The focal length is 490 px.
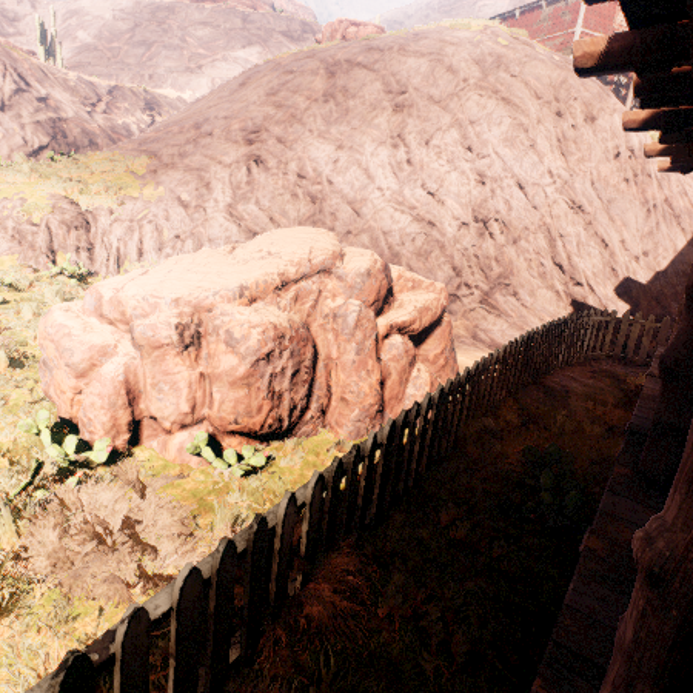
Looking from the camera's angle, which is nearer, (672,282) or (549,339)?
(549,339)

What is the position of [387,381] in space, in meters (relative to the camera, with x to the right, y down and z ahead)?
(0.48, 0.40, 6.02)

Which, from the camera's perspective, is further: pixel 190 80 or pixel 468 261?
pixel 190 80

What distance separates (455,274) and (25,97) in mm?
27842

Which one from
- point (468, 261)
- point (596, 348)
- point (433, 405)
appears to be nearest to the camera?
point (433, 405)

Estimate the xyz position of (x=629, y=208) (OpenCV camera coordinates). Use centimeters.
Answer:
(714, -353, 1250)

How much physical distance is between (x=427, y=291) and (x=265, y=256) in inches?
95.8

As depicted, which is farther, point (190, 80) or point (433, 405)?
point (190, 80)

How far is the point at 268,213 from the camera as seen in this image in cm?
1241

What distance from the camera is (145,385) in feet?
15.5

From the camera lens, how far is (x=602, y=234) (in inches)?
479

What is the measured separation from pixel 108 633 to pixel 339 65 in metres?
17.1

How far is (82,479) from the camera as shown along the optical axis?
4.13 m

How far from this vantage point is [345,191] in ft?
41.4

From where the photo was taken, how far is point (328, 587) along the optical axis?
3.24 m

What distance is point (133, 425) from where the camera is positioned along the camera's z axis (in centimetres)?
481

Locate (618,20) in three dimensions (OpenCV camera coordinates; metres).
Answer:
(15.21, -18.30, 26.85)

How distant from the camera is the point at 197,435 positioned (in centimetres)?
459

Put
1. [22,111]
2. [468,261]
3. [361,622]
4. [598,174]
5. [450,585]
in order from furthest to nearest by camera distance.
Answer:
[22,111], [598,174], [468,261], [450,585], [361,622]

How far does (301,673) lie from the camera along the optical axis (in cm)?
293

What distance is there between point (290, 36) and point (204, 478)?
5616 centimetres

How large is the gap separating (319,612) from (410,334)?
4.02 metres

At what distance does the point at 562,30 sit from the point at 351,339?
30.2 m
